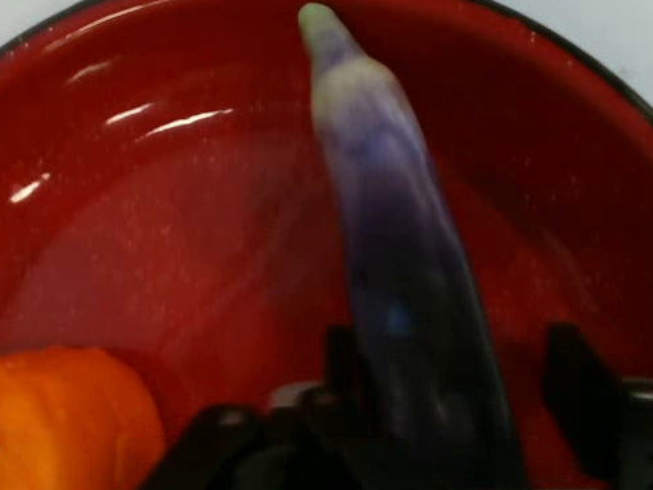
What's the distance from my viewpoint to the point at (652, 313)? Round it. 20 centimetres.
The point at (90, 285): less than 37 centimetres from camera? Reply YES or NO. YES.
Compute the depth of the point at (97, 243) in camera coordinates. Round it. 23 centimetres.
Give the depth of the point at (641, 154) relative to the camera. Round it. 19 centimetres.
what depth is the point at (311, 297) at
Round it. 22 centimetres.
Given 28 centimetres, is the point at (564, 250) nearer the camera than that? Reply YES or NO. YES.
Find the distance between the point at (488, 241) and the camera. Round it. 22 centimetres.
